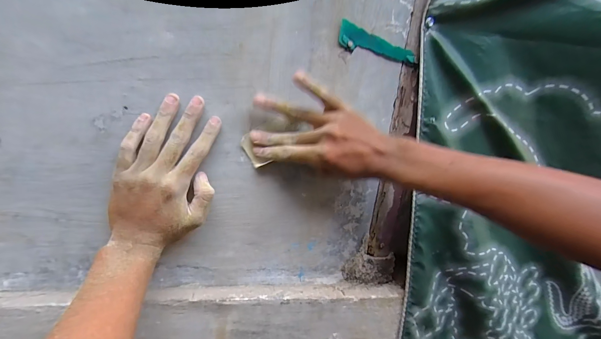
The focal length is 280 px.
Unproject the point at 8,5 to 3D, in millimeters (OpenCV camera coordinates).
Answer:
(-263, -147, 253)

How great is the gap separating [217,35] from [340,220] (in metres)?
0.27

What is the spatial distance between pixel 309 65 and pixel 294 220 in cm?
19.4

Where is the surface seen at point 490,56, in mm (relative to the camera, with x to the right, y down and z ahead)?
(244, -145, 362)

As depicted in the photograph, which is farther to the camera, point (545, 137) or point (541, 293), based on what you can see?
point (541, 293)

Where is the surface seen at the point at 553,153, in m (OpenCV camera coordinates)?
(0.386, -0.024, 0.429)

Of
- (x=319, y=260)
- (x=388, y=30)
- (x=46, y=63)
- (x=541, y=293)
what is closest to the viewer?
(x=46, y=63)

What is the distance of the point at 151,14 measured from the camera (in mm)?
283

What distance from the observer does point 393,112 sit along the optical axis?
37.8 centimetres

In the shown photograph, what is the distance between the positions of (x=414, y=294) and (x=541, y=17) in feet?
1.29

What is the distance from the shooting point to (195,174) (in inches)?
12.20

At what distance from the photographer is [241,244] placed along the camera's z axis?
1.184ft

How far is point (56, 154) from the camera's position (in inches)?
11.46

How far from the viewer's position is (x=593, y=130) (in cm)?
40.7

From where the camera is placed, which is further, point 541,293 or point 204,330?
point 541,293

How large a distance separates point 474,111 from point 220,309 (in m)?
0.41

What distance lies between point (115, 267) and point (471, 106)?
0.44 metres

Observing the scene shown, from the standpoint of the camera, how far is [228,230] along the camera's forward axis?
0.35 metres

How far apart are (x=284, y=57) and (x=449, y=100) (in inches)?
8.68

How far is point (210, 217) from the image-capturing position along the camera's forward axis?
1.123ft

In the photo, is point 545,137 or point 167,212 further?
point 545,137

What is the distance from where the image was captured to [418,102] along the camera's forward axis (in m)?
0.37

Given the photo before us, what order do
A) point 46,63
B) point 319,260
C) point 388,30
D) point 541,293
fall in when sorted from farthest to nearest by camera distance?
point 541,293 > point 319,260 > point 388,30 > point 46,63
